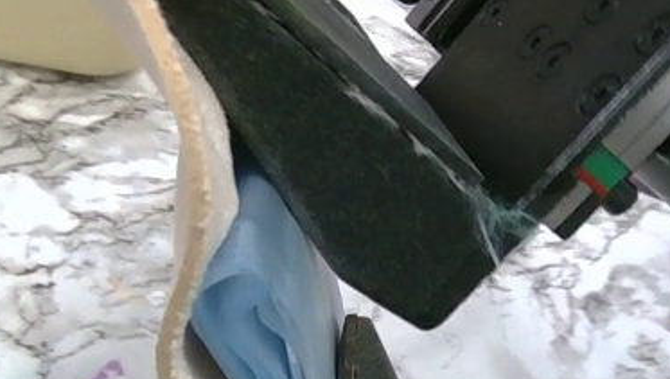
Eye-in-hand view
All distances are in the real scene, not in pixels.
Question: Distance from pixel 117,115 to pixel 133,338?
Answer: I'd say 10.2 cm.

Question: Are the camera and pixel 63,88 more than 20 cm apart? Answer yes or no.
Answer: Yes

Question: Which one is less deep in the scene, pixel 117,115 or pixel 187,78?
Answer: Pixel 187,78.

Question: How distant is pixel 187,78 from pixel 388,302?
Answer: That's roughly 4.1 cm.

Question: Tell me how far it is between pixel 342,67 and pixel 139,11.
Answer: My estimate is 2.3 cm.

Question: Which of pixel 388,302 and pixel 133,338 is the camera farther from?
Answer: Probably pixel 133,338.

